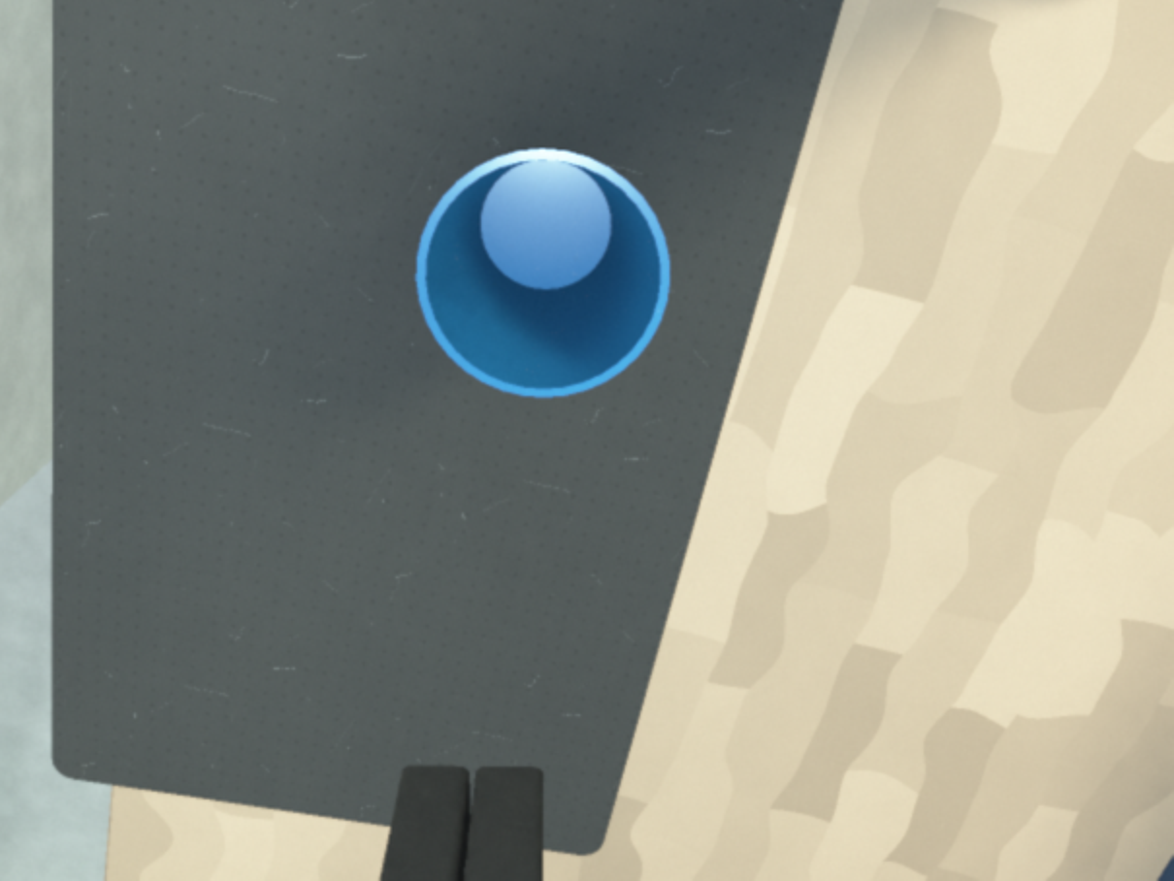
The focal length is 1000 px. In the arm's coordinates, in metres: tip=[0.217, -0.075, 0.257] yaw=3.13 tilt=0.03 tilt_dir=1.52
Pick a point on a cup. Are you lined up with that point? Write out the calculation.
Cup: pixel (542, 272)
Where the gripper would land: (531, 265)
Error right in the image ~ 0.005 m
Error up in the image ~ -0.003 m
Image right, in the arm's axes = (cos(yaw), sin(yaw)) = (cos(3.13), sin(3.13)) = (-1.000, 0.012)
Image up, in the arm's axes = (-sin(yaw), cos(yaw)) = (-0.012, -1.000)
Move = error right * image right + error up * image up = 0.005 * (-1.000, 0.012) + (-0.003) * (-0.012, -1.000) = (-0.005, 0.003) m
Target = tip + move = (0.217, -0.075) + (-0.005, 0.003) = (0.212, -0.072) m
Distance to move = sqrt((-0.005)**2 + 0.003**2) = 0.006 m
Lined up (within 0.02 m)? 0.006 < 0.02, so yes
